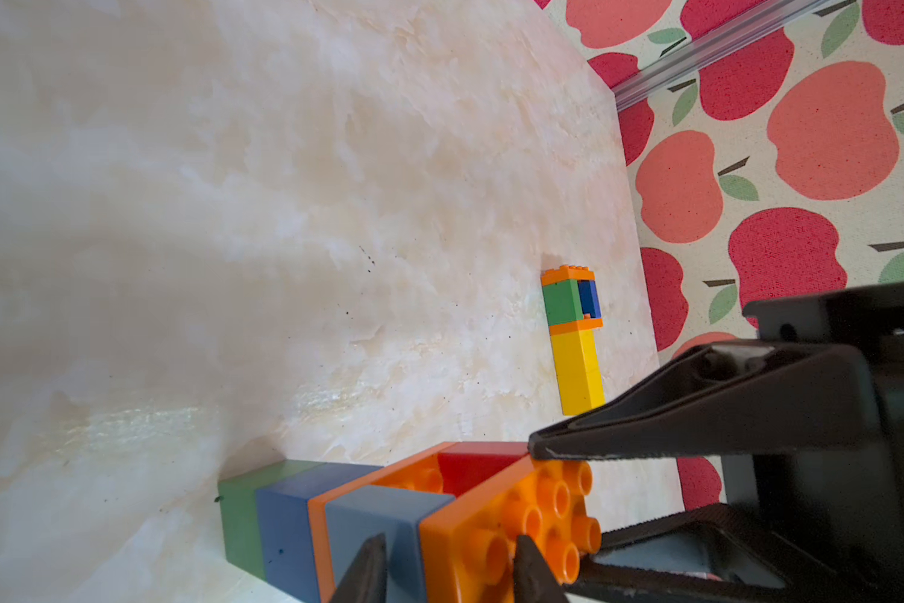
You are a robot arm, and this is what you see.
Operator: If a wiper moved leftward across the whole photo, which would it pass later, the green brick @ 237,490 or the orange brick @ 530,500?
Robot: the green brick
Operator: Scanning the photo from the right edge inward, does the orange brick @ 530,500 show up earlier than the green brick @ 237,490?
Robot: yes
